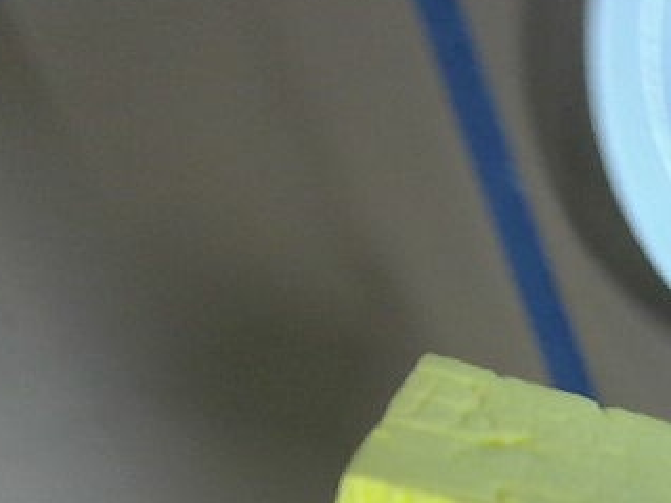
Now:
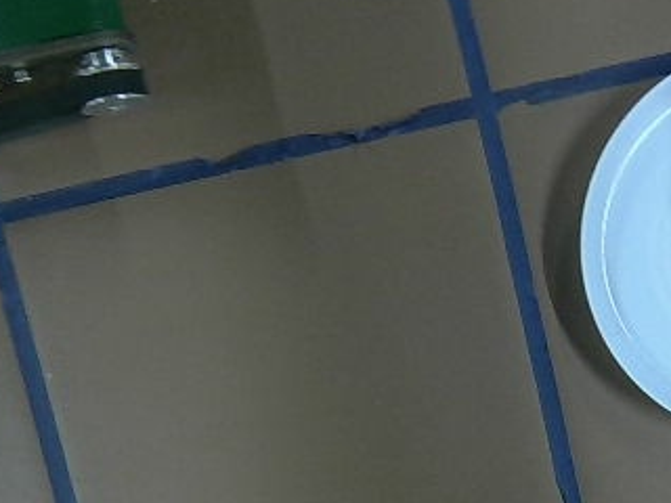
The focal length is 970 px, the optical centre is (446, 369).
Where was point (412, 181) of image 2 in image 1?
out of view
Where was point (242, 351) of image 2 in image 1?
[14, 369]
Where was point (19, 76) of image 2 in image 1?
out of view
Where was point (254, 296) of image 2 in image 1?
[7, 271]
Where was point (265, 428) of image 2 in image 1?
[89, 493]
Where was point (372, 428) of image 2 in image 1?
[268, 473]
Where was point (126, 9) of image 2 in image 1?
out of view
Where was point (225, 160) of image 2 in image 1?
out of view
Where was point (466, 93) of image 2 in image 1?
out of view
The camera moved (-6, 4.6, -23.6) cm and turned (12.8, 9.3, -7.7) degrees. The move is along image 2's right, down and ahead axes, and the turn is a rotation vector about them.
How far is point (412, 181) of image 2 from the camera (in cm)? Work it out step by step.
Same point in image 1: out of view, so can't triangulate
Depth ≈ 46.6 cm
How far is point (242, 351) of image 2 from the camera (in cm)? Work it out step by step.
Same point in image 1: (14, 369)
Lens distortion: small
Without the rotation = (14, 369) rotated by (-12.8, -9.3, 7.7) degrees = (-213, 523)
Parallax in x = -213 − 242 = -455 px
Pixels from centre = -213 − 446 = -659 px
Depth = (focal length × move right − pixels from centre × move ahead) ÷ parallax = (970 × (-6) − (-659) × (-23.6)) ÷ (-455) = (-5820 − 15552.4) ÷ (-455) = -21372.4 ÷ (-455) = 47.0 cm
